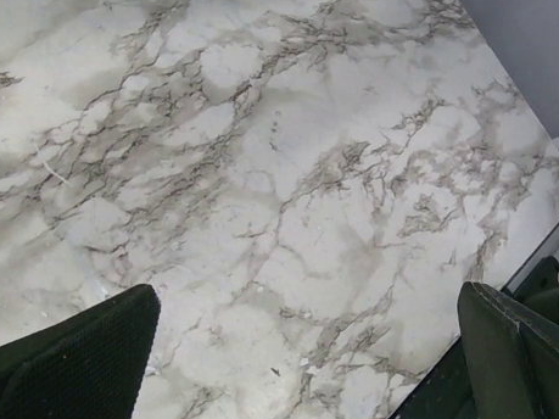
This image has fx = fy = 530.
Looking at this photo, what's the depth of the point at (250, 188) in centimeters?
45.4
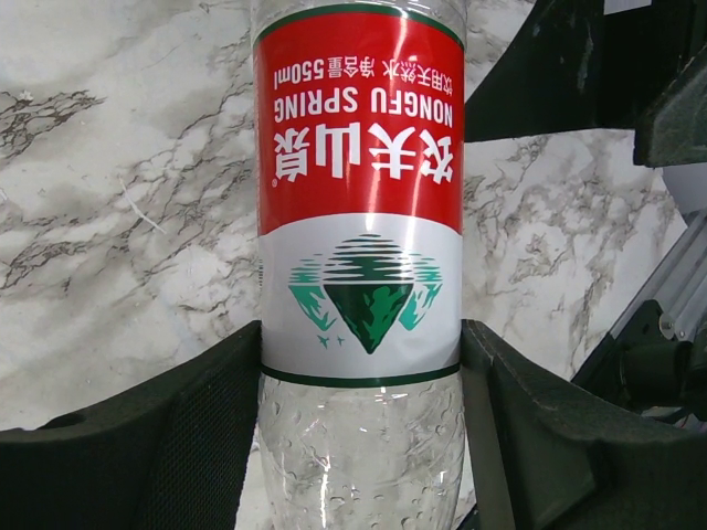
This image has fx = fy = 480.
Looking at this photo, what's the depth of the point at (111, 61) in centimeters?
30.6
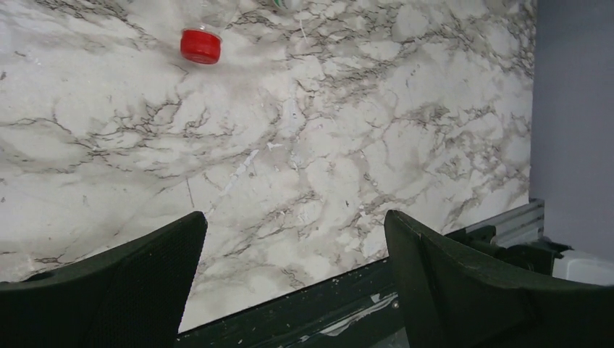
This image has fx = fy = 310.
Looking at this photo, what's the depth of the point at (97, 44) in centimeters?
25.1
